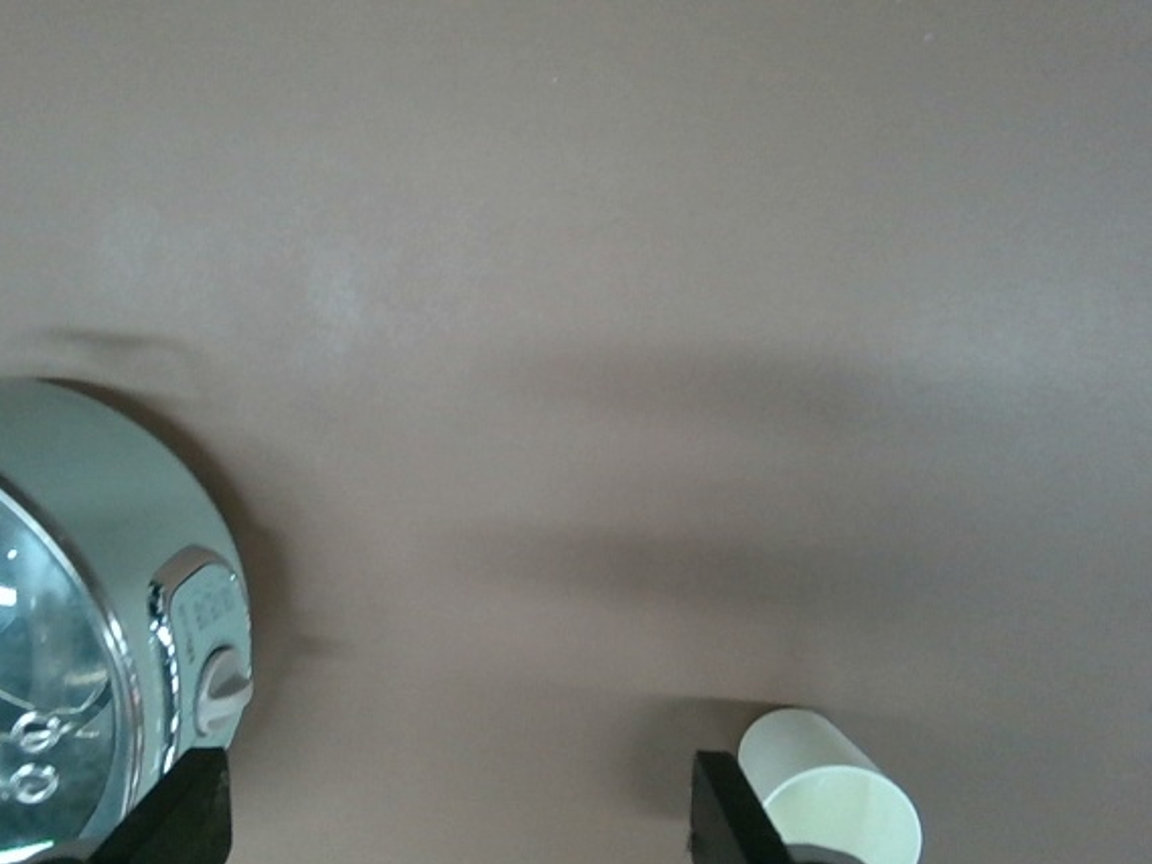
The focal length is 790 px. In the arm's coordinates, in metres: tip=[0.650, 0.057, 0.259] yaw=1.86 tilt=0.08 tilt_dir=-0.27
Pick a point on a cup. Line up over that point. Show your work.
Cup: pixel (824, 796)
Going straight down, the gripper lands at: (512, 533)
Offset right in the image ≈ 0.144 m
Offset up in the image ≈ -0.109 m
Image right, in the arm's axes = (cos(yaw), sin(yaw)) = (cos(1.86), sin(1.86)) = (-0.285, 0.958)
Image up, in the arm's axes = (-sin(yaw), cos(yaw)) = (-0.958, -0.285)
Move = offset right × image right + offset up × image up = 0.144 × (-0.285, 0.958) + (-0.109) × (-0.958, -0.285) = (0.063, 0.169) m
Goal = tip + move = (0.650, 0.057) + (0.063, 0.169) = (0.713, 0.226) m
Length of the move = √(0.063² + 0.169²) = 0.180 m
Lined up before the move (within 0.02 m)? 0.180 ≥ 0.02, so no
